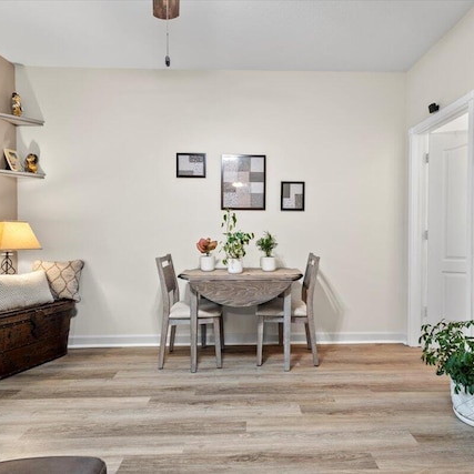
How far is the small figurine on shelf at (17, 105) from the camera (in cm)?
308.8
